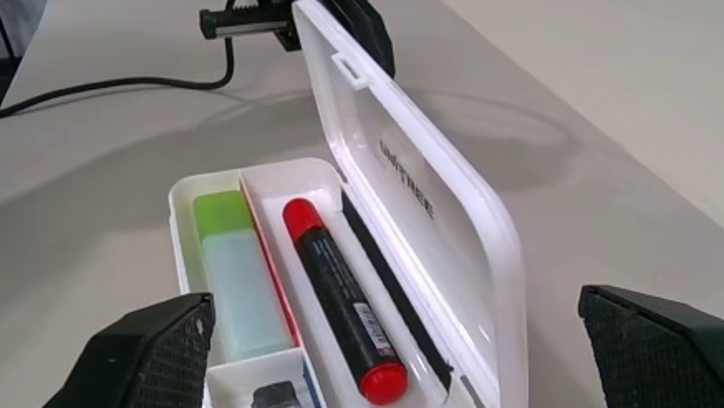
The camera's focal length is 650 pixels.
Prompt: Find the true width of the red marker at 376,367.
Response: About 17mm.

